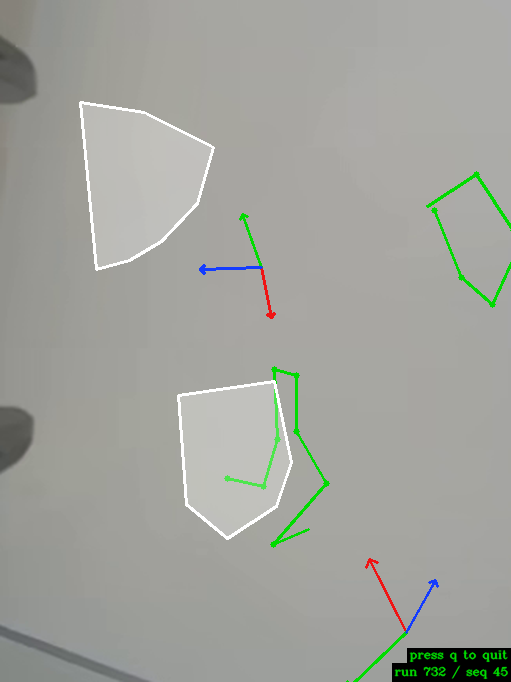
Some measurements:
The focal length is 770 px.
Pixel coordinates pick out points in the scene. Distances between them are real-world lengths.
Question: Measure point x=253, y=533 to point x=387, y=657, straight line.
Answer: 10.7 centimetres

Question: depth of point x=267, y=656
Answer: 52.8 centimetres

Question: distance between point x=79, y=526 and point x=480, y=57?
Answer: 42.5 centimetres

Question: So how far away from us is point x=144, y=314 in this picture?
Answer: 56.4 centimetres

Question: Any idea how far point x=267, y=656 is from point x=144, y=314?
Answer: 24.0 centimetres

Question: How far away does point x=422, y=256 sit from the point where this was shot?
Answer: 51.1 centimetres

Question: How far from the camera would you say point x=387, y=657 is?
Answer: 50.6 centimetres

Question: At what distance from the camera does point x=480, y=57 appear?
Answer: 50.2 centimetres

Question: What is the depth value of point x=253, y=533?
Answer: 53.5 centimetres

